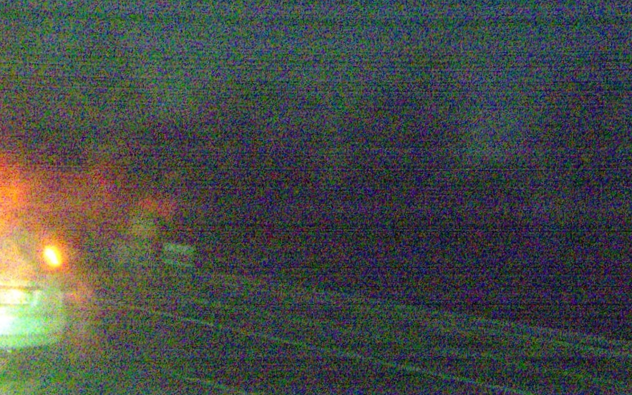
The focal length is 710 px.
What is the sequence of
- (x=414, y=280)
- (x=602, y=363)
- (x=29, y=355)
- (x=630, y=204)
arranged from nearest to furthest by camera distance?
(x=29, y=355) < (x=602, y=363) < (x=630, y=204) < (x=414, y=280)

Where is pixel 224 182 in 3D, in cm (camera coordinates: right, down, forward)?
(-340, -51, 2824)

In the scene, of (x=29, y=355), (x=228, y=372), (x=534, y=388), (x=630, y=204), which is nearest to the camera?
(x=29, y=355)

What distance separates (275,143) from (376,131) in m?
7.84

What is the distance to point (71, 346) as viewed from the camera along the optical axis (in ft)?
20.9

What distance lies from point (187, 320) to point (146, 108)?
22422 mm

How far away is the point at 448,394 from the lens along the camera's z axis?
8612mm

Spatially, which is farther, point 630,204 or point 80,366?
point 630,204

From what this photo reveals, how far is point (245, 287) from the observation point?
709 inches

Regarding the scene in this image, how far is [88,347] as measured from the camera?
6.48 metres

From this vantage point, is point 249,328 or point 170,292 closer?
point 249,328

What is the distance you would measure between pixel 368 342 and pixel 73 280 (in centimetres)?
905

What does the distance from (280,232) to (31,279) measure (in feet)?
68.8

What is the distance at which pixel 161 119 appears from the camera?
116 feet

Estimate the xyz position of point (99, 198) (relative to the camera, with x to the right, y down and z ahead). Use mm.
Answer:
(-8569, 130, 30453)

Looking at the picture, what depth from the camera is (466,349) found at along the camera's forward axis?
1355cm

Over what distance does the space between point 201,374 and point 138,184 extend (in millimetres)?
24304

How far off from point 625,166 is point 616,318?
4.14 meters

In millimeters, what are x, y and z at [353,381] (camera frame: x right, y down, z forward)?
(468, 2253, 8865)

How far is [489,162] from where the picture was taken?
24.7 metres

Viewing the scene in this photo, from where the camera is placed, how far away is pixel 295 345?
11845 millimetres

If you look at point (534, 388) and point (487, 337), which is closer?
point (534, 388)

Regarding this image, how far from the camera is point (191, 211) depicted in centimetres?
2932
